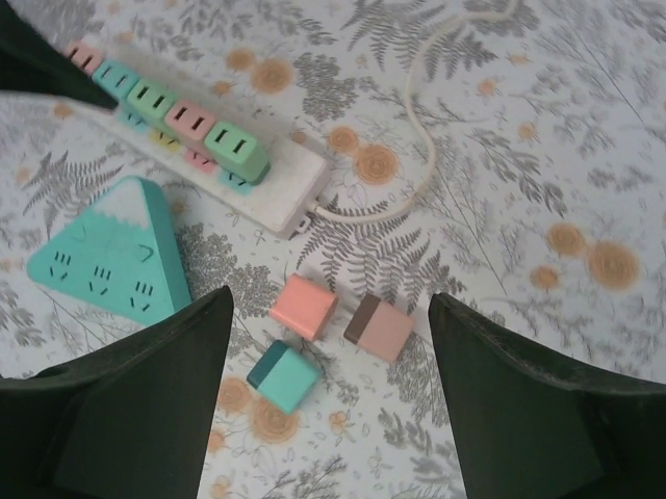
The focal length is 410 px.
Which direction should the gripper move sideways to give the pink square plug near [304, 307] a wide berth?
Right.
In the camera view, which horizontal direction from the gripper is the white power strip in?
Left.
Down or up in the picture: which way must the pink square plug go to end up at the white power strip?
Up.
